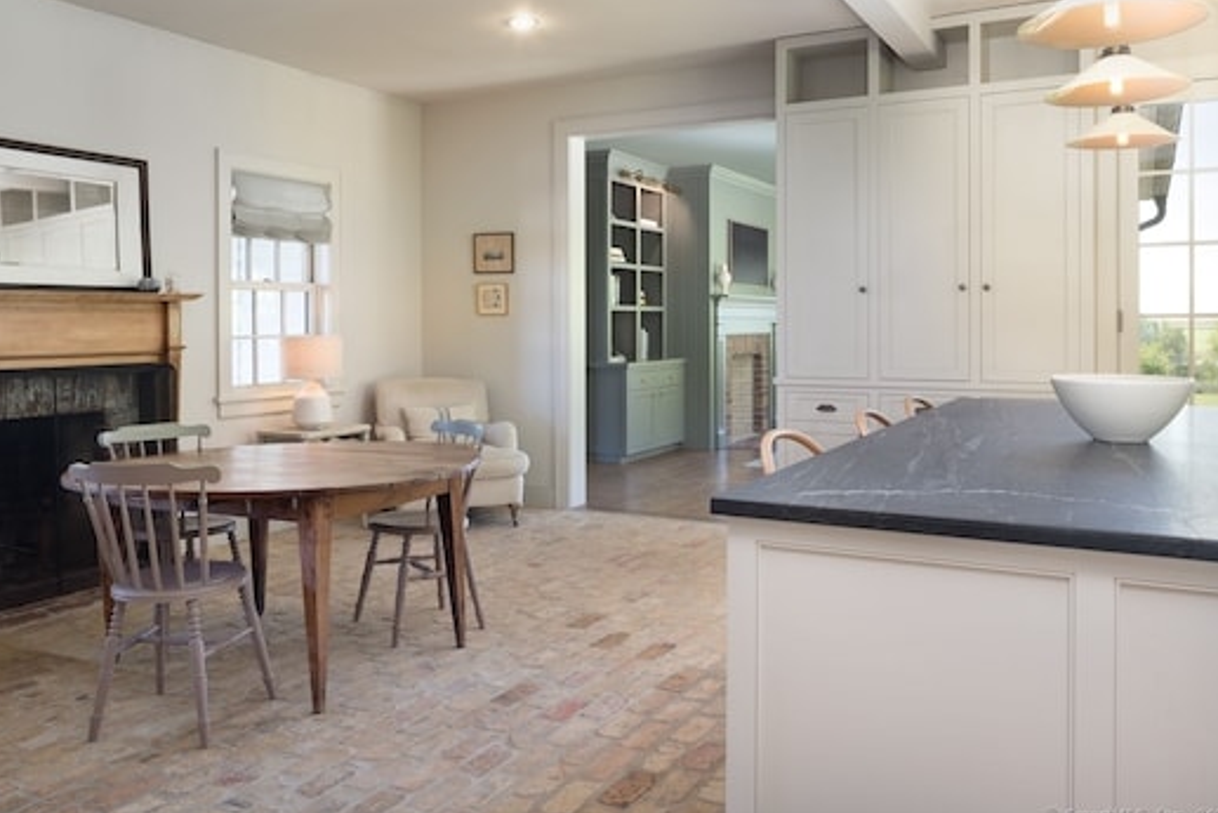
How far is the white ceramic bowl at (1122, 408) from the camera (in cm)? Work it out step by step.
Edge pixels: (1051, 387), (1194, 387)
Real size ~ 33.3 cm
Size in pixels = 1194 - 1051 = 143 px
Focal length ~ 1040 px
Distance from the camera = focal length * real size / size in pixels = 1040 * 33.3 / 143 = 242.2 cm
